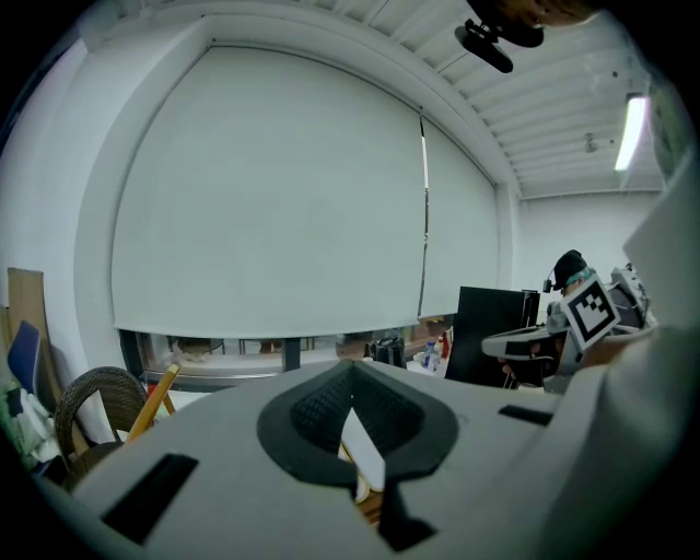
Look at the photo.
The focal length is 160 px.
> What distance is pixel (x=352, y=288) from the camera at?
Approx. 86.0 cm
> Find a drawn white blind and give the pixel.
(x=275, y=198)
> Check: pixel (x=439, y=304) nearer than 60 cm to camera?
No
